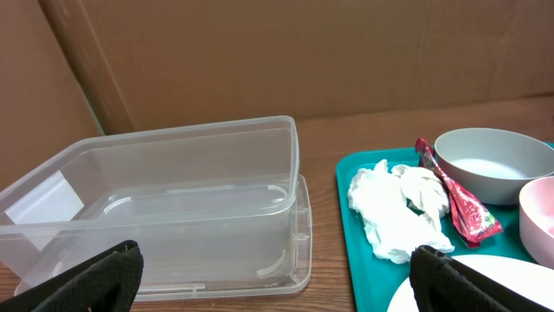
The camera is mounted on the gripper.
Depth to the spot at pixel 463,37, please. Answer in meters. 0.505 meters.
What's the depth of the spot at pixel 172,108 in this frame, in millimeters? 642 millimeters.
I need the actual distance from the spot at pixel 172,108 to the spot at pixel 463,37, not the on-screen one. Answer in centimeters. 60.3 centimeters.
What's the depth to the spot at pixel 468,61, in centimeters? 52.5 centimeters.
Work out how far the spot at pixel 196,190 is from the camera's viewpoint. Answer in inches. 16.9 inches.
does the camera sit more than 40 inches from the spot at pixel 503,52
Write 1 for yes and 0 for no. 0
